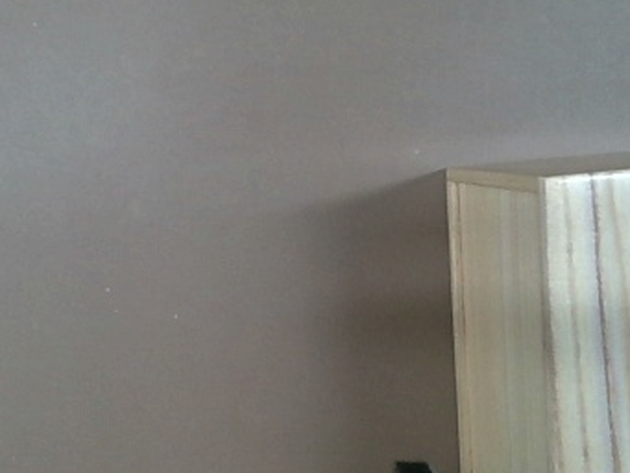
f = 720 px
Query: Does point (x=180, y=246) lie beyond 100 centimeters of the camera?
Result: no
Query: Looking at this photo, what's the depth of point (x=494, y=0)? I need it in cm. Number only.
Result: 64.1
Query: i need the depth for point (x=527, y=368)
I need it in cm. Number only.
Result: 49.9
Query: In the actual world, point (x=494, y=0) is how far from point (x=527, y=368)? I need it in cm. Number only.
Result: 32.6
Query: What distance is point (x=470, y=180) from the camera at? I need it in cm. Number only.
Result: 58.7
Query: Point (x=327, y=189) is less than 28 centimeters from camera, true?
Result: no
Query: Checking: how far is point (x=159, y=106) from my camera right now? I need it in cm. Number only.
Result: 62.2
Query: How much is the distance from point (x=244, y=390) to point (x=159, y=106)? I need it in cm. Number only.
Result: 26.9
